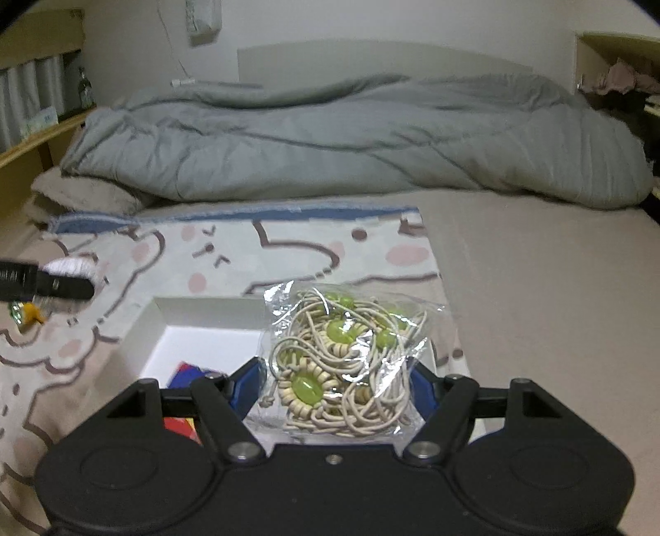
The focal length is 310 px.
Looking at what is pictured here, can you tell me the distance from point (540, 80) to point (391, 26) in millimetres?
567

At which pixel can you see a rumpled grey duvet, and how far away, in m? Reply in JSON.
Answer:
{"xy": [351, 139], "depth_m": 0.631}

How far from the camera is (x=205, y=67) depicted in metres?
0.916

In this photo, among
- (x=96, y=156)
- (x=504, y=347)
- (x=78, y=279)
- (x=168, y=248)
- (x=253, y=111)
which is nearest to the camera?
(x=78, y=279)

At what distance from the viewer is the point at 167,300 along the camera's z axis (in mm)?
328

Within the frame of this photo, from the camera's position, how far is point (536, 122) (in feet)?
2.084

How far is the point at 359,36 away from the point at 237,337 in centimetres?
109.9

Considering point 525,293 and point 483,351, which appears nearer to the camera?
point 483,351

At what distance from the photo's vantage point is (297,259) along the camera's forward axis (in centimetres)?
45.1

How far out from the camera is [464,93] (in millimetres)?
742

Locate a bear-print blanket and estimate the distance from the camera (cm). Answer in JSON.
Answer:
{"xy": [288, 247], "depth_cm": 46.8}

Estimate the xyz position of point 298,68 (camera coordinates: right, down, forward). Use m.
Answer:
(-0.142, -0.803, 0.917)

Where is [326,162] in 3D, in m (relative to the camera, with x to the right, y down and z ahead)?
(-0.023, -0.271, 0.634)

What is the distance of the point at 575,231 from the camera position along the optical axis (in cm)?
50.8

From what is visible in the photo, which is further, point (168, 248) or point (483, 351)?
point (168, 248)

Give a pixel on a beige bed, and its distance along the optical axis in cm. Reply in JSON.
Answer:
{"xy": [536, 309], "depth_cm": 35.5}

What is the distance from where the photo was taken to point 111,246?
1.669 ft

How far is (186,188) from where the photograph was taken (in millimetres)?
657

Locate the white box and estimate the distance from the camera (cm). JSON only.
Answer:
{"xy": [198, 313], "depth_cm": 33.5}

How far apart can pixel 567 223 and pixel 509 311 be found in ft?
1.257

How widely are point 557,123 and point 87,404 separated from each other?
113.7 cm
